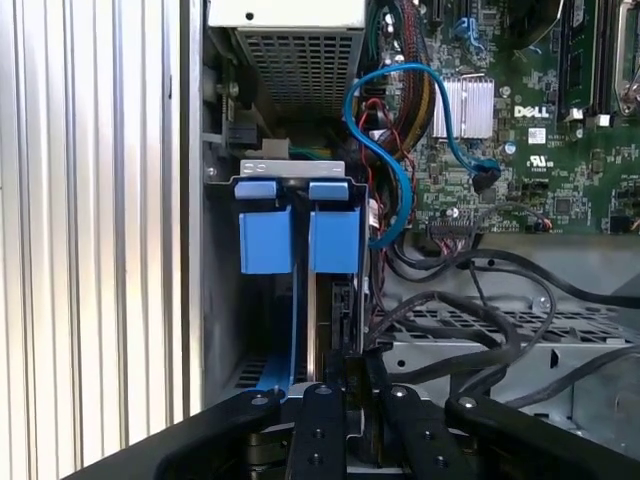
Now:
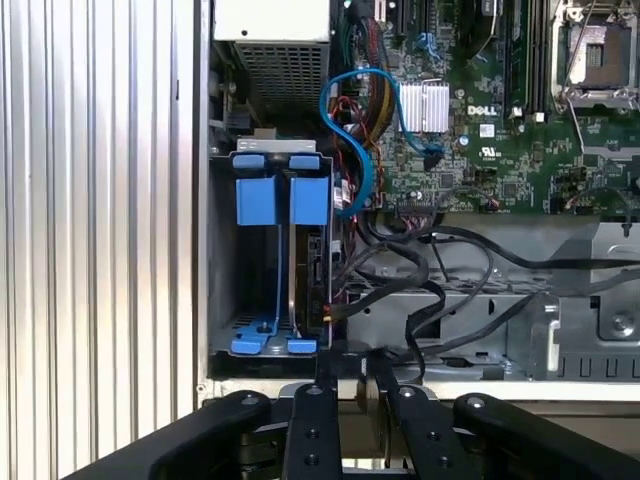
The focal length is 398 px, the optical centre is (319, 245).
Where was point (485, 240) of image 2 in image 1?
[532, 265]
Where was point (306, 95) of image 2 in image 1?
[326, 96]
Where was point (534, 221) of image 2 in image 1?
[588, 242]
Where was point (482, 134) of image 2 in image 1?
[531, 140]
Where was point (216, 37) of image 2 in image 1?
[211, 22]
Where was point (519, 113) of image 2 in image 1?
[579, 115]
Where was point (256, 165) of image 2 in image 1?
[266, 195]
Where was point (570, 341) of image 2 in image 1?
out of view
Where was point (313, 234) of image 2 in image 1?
[339, 283]
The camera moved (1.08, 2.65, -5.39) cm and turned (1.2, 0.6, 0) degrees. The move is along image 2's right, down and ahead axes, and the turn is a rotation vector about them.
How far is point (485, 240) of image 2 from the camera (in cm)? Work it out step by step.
Match in image 1: (532, 265)
Lens distortion: small
Without the rotation = (532, 265) rotated by (-1.2, -0.6, 0) degrees = (527, 273)
Parallax in x = 527 − 485 = 42 px
Pixels from centre = 527 − 319 = 208 px
Depth = (focal length × move right − pixels from centre × move ahead) ÷ parallax = (398 × 1.08 − 208 × (-5.39)) ÷ 42 = (429.84 − (-1121.12)) ÷ 42 = 1550.96 ÷ 42 = 36.9 cm
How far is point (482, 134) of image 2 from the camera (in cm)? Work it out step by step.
Match in image 1: (531, 140)
Lens distortion: small
Without the rotation = (531, 140) rotated by (-1.2, -0.6, 0) degrees = (525, 149)
Parallax in x = 525 − 482 = 43 px
Pixels from centre = 525 − 319 = 206 px
Depth = (focal length × move right − pixels from centre × move ahead) ÷ parallax = (398 × 1.08 − 206 × (-5.39)) ÷ 43 = (429.84 − (-1110.34)) ÷ 43 = 1540.18 ÷ 43 = 35.8 cm
